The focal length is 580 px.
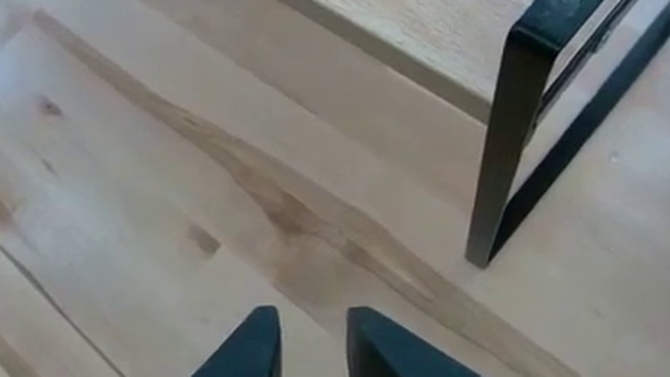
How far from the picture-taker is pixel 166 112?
1.127ft

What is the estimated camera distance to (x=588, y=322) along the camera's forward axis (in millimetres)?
269

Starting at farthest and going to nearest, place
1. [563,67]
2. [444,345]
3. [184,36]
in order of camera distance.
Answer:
[184,36], [444,345], [563,67]

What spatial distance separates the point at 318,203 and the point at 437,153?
0.216 ft

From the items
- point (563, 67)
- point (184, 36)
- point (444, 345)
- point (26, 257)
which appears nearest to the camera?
point (563, 67)

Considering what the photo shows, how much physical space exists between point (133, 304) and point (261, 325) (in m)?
0.23

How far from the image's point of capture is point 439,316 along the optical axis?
0.28 meters

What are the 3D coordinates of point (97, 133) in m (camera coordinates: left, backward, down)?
(0.144, -0.345, -0.034)

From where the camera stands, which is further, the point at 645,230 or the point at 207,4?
the point at 207,4

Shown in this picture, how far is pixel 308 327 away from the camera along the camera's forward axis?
28.4 centimetres

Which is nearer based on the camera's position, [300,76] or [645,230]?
[645,230]

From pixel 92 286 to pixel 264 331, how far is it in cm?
25.2

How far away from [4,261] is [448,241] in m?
0.25

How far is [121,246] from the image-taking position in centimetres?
31.5

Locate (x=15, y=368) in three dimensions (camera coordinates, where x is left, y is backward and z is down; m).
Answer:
(0.175, -0.296, 0.099)

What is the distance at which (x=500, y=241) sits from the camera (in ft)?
0.94

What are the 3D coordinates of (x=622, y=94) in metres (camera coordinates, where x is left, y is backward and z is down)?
(-0.141, -0.308, -0.046)

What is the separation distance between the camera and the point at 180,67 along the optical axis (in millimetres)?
354

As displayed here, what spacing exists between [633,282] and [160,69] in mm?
279

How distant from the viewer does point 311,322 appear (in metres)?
0.28

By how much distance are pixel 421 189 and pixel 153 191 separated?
0.485 feet

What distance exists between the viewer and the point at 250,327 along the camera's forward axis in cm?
9.2

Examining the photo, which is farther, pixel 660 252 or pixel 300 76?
pixel 300 76
